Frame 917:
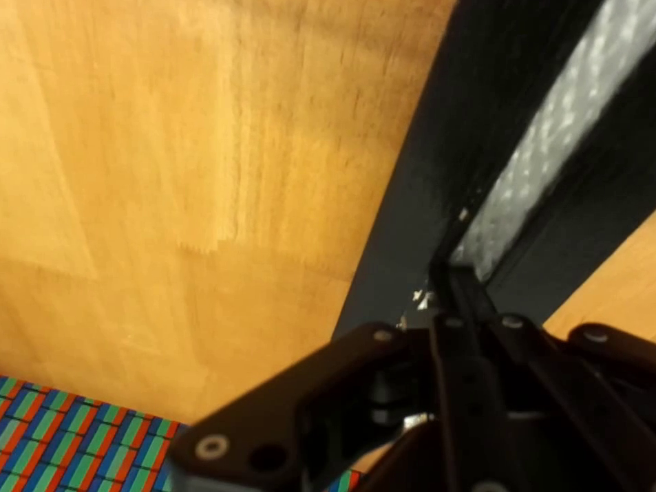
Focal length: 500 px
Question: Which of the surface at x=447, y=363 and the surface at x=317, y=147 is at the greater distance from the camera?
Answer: surface at x=317, y=147

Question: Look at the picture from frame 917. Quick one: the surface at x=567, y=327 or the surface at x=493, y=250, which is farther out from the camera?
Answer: surface at x=567, y=327

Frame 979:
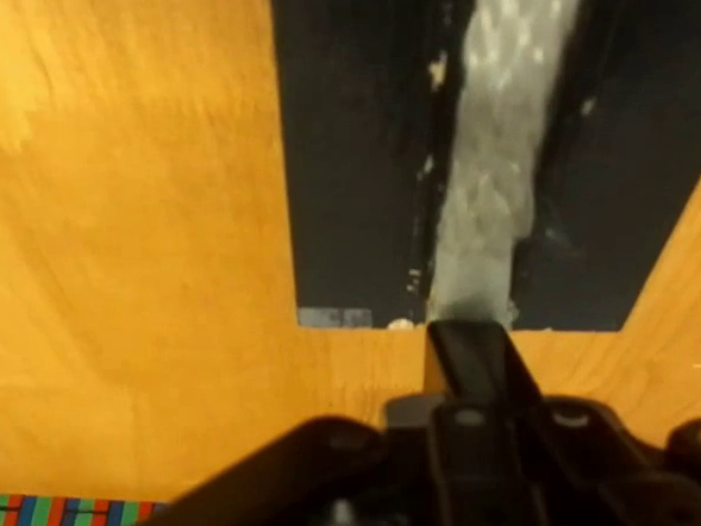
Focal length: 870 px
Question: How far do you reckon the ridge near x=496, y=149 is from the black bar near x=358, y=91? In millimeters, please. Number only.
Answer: 25

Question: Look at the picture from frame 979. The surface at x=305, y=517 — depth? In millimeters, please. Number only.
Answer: 106

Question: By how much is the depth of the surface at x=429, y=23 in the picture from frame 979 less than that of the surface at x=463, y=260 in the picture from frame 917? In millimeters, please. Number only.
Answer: 37

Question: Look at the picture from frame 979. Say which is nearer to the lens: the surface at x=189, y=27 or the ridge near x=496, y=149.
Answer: ridge near x=496, y=149

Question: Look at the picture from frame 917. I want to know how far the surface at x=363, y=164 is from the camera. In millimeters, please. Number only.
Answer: 211

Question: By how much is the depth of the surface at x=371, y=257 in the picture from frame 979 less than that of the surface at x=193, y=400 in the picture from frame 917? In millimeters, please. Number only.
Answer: 282

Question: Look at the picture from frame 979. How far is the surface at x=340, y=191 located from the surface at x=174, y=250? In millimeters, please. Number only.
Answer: 129

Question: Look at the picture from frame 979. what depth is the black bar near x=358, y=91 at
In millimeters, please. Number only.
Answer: 133

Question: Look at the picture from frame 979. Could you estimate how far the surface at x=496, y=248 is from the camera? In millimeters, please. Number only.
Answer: 159

